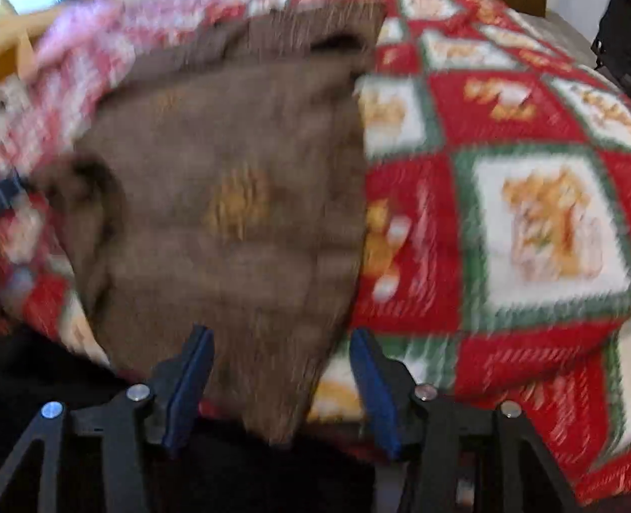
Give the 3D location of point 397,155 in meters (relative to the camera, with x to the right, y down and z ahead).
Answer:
(0.048, -0.056, 0.164)

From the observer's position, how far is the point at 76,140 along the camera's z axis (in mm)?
336

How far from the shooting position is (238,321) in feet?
0.47

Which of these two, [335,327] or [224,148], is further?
[224,148]

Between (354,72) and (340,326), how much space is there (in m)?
0.21

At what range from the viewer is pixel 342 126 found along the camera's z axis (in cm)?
18.6

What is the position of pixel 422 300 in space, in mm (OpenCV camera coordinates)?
(47, 19, 127)

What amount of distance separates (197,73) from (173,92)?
0.133ft

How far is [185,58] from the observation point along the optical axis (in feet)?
1.18

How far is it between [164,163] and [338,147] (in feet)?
0.54

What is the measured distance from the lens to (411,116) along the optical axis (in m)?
0.17

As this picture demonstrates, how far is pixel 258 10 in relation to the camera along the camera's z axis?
41.6 centimetres

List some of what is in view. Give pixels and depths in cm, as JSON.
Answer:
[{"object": "sweater", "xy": [226, 213], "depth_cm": 19.5}]

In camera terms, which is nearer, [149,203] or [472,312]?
[472,312]

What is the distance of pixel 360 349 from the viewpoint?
0.339ft

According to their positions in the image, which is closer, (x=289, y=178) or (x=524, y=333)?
(x=524, y=333)

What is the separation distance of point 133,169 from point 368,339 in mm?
276

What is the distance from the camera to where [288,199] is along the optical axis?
0.18m
